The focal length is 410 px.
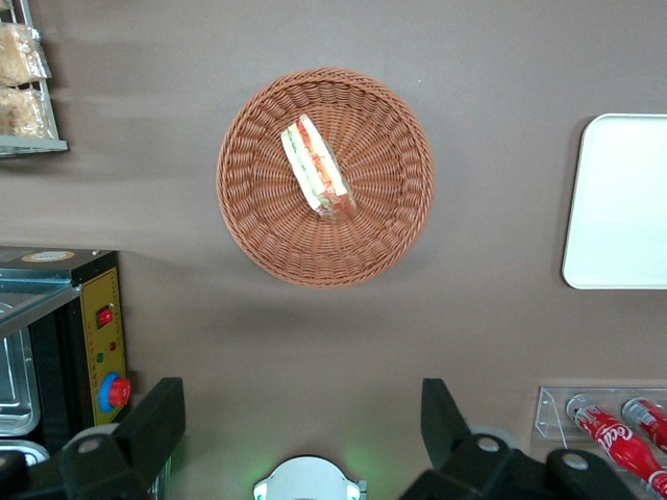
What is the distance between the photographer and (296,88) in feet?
1.721

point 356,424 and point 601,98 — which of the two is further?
point 356,424

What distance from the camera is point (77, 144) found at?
58.2cm

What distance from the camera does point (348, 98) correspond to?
54.6 cm

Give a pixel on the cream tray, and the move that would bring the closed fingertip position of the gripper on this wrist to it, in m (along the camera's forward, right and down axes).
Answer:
(624, 198), offset (0.448, 0.451, -0.139)

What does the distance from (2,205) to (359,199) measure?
1.744 ft

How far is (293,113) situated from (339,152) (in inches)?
3.31

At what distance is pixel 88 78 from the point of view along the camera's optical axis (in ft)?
1.840

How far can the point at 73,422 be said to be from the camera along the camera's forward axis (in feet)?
1.774

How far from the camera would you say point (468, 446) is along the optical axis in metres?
0.104

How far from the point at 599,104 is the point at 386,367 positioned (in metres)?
0.511

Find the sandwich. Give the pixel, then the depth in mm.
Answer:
(314, 172), 492 mm

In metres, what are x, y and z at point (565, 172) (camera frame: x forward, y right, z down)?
(0.602, 0.343, -0.125)

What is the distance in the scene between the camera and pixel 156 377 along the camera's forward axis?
26.45 inches

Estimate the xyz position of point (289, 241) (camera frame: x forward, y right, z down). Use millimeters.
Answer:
(605, -70, -21)

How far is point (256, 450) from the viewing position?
708mm

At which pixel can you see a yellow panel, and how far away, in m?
[99,333], 0.566 m

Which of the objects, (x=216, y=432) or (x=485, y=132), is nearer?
(x=485, y=132)

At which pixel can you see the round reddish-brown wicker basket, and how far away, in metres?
(249, 208), 0.586 metres

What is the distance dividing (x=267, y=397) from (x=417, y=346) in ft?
0.876
